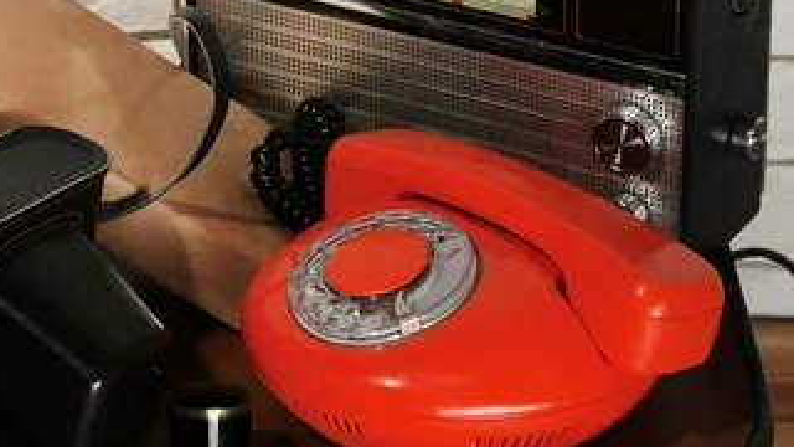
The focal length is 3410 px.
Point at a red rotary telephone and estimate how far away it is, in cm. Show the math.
Pixel: (472, 309)
Edges: (244, 304), (720, 314)
Size in pixels = sqrt((720 - 244)**2 + (314 - 304)**2) = 476 px
True size ~ 20.3 cm
Distance from the camera = focal length * true size / size in pixels = 3410 * 20.3 / 476 = 145.4 cm
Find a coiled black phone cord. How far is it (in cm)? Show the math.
Pixel: (301, 160)
Edges: (279, 219), (321, 98)
Size in pixels = sqrt((321 - 279)**2 + (219 - 98)**2) = 128 px
True size ~ 6.1 cm
Distance from the camera = focal length * true size / size in pixels = 3410 * 6.1 / 128 = 162.5 cm
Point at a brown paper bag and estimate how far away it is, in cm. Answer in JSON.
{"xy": [88, 88], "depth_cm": 158.2}
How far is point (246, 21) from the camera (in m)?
1.659
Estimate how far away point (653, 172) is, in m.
1.564
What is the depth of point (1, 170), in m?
1.476
